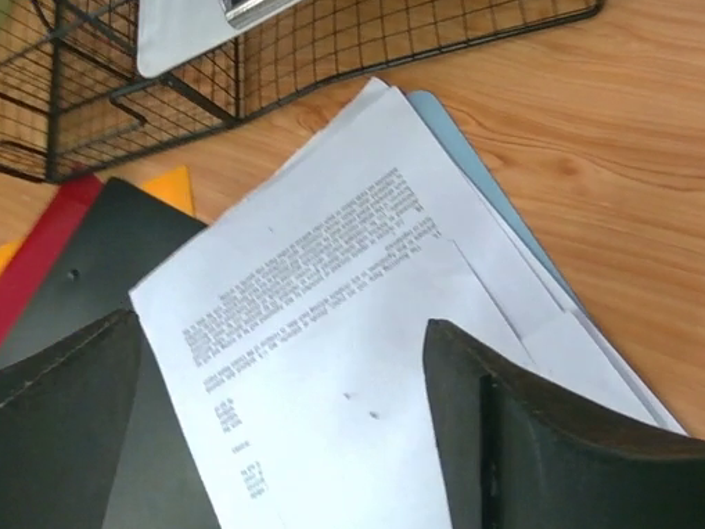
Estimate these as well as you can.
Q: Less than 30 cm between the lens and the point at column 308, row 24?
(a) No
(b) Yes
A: a
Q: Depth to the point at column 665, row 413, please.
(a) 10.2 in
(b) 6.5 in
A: a
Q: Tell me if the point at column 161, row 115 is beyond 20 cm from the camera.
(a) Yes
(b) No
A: a
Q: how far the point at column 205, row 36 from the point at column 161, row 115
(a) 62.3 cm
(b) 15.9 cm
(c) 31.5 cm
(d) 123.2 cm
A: b
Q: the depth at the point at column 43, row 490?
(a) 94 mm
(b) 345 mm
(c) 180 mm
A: a
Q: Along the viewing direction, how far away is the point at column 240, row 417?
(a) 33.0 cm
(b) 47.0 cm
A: a
